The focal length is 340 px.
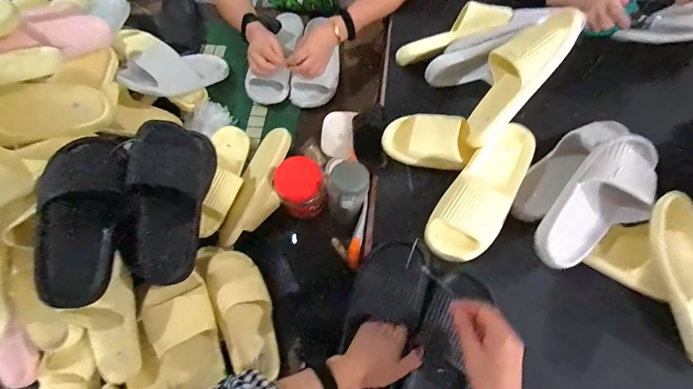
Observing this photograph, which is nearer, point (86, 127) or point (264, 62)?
point (86, 127)

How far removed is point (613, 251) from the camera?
55.7cm

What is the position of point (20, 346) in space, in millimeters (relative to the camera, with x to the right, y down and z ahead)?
(-529, 247, 556)

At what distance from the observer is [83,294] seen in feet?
1.605

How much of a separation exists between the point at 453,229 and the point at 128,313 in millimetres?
561

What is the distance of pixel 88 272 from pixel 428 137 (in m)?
0.575

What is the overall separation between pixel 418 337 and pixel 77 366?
0.558 meters

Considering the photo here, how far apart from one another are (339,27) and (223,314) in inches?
25.76

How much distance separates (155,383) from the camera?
0.582 metres

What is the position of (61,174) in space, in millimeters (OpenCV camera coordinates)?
(-426, -30, 513)

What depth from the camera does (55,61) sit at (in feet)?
1.982

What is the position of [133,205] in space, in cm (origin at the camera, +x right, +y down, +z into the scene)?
(-33.9, 1.8, 54.6)

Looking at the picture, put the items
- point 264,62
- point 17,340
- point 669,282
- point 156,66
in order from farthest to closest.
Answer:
1. point 264,62
2. point 156,66
3. point 17,340
4. point 669,282

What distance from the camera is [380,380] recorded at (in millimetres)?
466

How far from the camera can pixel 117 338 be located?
0.568m

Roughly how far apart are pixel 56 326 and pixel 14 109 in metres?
0.359

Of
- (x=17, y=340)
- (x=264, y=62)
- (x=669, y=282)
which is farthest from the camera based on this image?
(x=264, y=62)

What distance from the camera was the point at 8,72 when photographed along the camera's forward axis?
54.4 cm

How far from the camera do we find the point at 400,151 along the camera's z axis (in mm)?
623

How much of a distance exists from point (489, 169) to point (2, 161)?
2.526 ft

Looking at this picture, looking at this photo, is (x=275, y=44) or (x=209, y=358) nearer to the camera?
(x=209, y=358)

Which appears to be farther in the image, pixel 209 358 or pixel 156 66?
pixel 156 66

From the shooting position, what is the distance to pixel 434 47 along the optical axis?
0.684 metres
